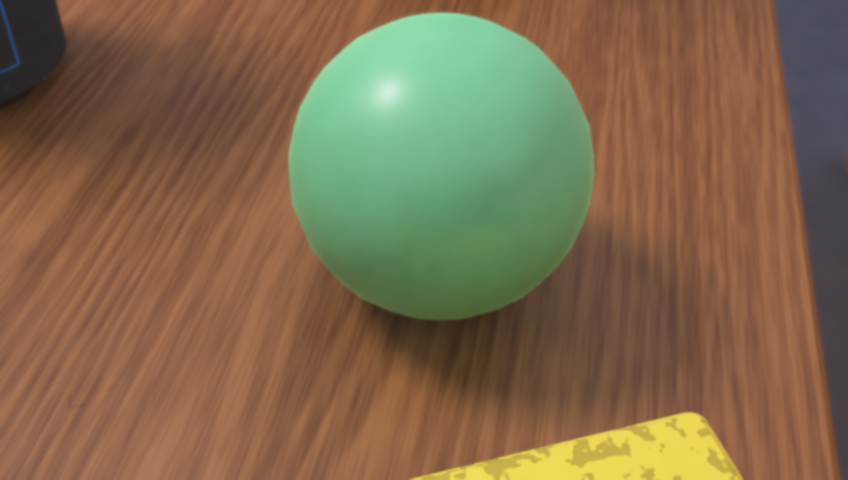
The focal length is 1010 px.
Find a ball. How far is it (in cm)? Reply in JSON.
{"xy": [441, 166], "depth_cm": 18.9}
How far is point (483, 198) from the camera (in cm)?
19.1
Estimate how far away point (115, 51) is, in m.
0.319
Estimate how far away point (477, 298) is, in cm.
20.5
